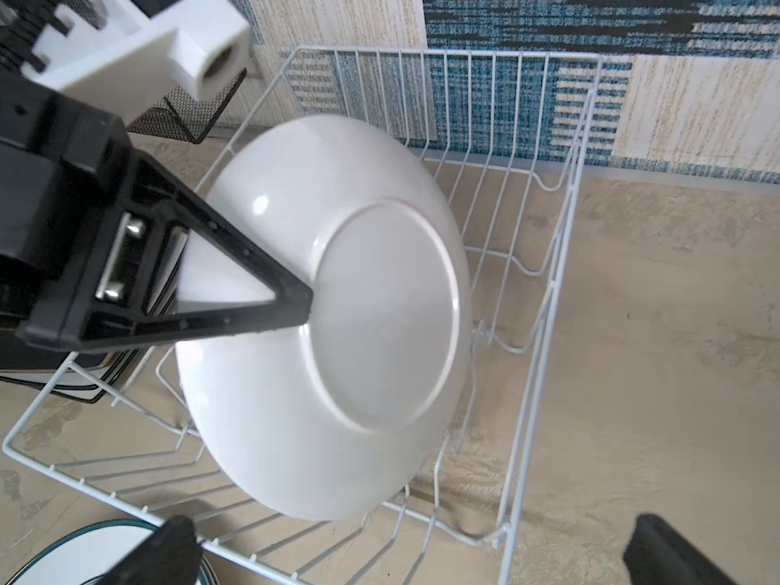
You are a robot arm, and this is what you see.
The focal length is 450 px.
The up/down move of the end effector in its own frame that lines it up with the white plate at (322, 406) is 5 cm down.
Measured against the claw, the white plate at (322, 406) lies left.
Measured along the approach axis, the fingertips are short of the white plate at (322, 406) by 10 cm.
